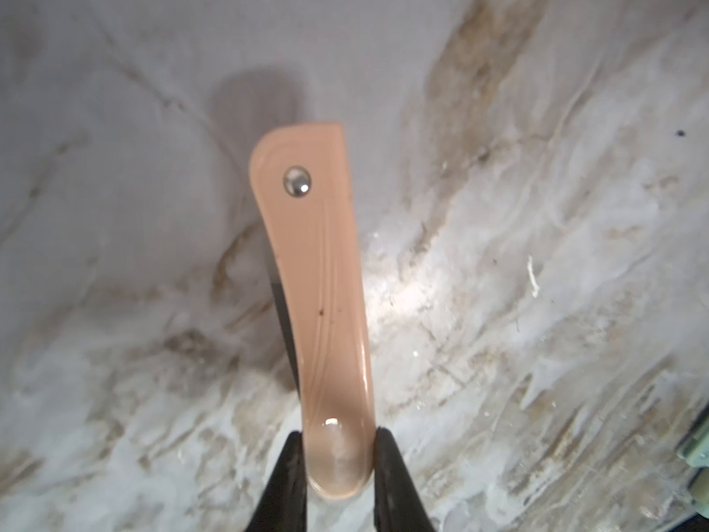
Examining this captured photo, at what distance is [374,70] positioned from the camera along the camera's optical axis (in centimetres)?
7.6

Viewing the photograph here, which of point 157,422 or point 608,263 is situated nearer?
point 157,422

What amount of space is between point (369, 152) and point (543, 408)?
0.480ft

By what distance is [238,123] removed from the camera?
0.234 ft

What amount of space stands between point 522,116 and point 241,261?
9.1cm

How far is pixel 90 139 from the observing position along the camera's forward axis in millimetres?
64

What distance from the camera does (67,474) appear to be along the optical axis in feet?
0.295

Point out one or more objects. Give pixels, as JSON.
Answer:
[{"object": "peach-pink folded plastic knife", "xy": [317, 285]}]

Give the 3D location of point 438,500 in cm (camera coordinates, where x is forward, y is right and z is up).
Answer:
(15.5, 4.4, -11.5)

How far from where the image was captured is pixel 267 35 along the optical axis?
6.7 centimetres

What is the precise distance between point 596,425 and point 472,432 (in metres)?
0.085

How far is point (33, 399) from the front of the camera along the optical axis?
0.259 ft

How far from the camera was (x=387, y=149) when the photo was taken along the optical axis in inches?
3.29

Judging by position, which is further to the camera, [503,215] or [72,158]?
[503,215]

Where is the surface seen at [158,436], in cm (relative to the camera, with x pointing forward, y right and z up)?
(9.5, -6.5, -5.3)

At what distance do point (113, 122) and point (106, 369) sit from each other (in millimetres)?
63

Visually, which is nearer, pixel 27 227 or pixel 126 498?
pixel 27 227

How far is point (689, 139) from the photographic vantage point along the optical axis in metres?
0.113
